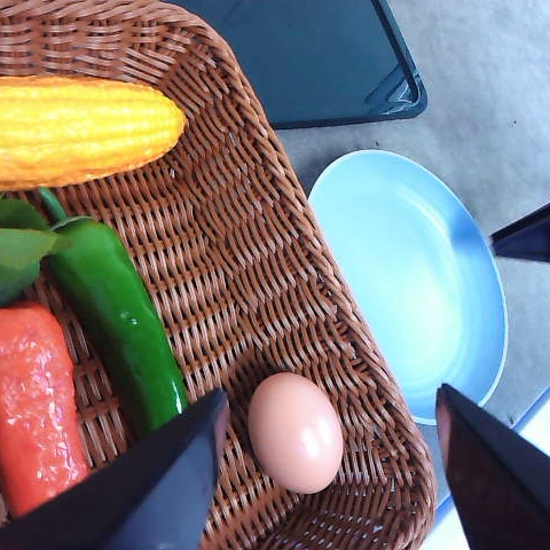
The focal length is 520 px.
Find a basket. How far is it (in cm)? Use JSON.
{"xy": [336, 343], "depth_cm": 27.5}
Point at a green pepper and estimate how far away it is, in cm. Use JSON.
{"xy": [118, 322], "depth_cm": 22.0}
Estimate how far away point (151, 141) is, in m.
0.25
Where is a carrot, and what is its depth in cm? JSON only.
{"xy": [20, 402], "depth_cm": 18.5}
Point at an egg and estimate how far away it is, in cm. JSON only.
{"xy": [296, 433], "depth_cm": 24.6}
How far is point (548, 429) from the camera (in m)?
0.45
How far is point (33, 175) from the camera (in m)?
0.21
